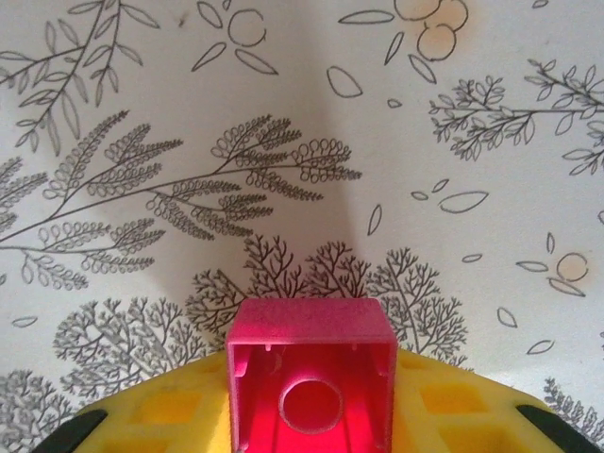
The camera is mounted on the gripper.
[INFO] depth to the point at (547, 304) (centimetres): 9.0
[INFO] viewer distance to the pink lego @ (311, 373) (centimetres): 7.4
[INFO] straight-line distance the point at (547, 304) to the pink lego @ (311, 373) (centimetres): 6.2
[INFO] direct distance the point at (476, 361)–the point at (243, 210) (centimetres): 7.0
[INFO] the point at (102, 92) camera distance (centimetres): 8.3
